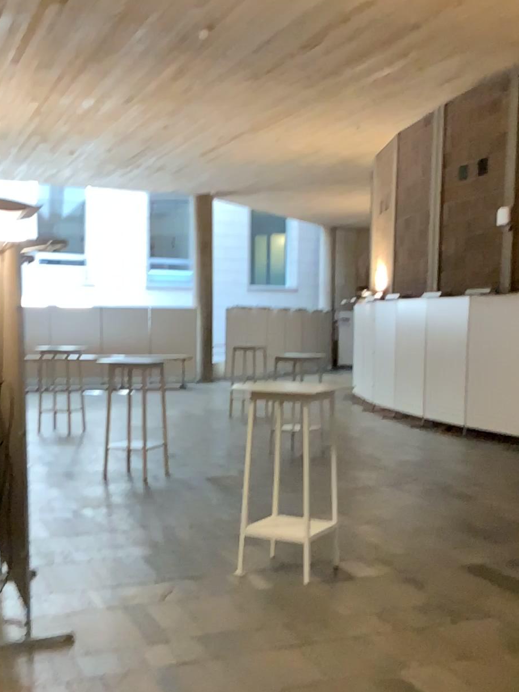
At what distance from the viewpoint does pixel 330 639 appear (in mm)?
4334

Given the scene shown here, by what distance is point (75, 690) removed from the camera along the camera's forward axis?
12.2ft

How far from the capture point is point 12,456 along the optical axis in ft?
14.8

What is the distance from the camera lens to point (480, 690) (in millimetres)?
3728

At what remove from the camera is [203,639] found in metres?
4.33
